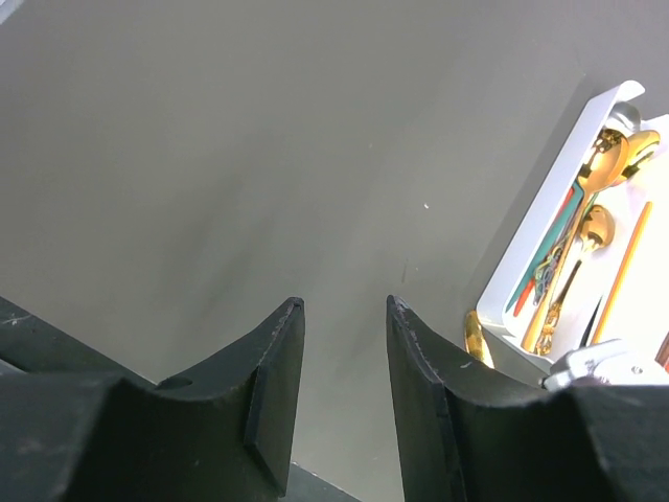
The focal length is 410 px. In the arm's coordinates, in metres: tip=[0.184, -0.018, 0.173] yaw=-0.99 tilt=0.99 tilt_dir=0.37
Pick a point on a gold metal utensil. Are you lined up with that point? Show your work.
Gold metal utensil: pixel (475, 342)
Where the gripper would land if lowered straight down: (277, 294)
Error right in the picture ≈ 0.164 m
Error up in the picture ≈ -0.042 m
Picture right, in the arm's axes = (cos(yaw), sin(yaw)) = (cos(-0.99), sin(-0.99)) = (0.549, -0.836)
Picture up, in the arm's axes = (-sin(yaw), cos(yaw)) = (0.836, 0.549)
Move = error right · picture right + error up · picture up = 0.164 · (0.549, -0.836) + (-0.042) · (0.836, 0.549) = (0.055, -0.160) m
Goal = tip + move = (0.184, -0.018) + (0.055, -0.160) = (0.239, -0.178) m
Length of the move = √(0.055² + (-0.160)²) = 0.169 m
Lined up (within 0.02 m)? 0.169 ≥ 0.02, so no
